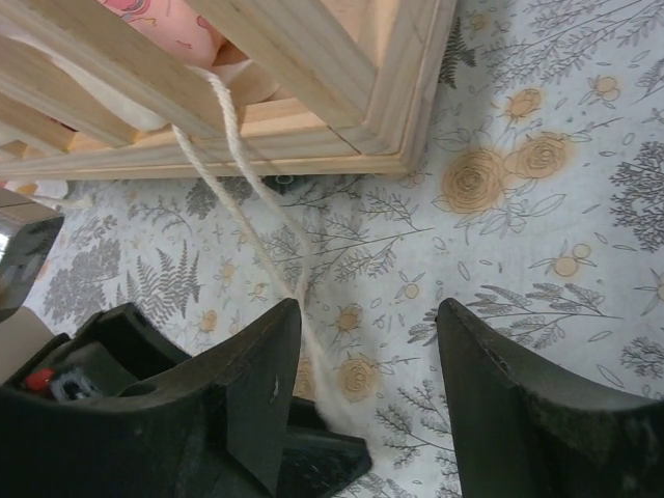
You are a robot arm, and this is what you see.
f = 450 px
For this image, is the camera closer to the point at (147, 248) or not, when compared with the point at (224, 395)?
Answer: no
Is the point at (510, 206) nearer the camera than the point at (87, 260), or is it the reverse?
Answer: the point at (510, 206)
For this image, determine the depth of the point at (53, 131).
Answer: 319 mm
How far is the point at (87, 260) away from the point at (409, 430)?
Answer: 441 mm
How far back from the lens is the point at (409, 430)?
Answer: 247 mm
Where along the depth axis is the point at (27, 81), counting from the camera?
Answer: 228 mm
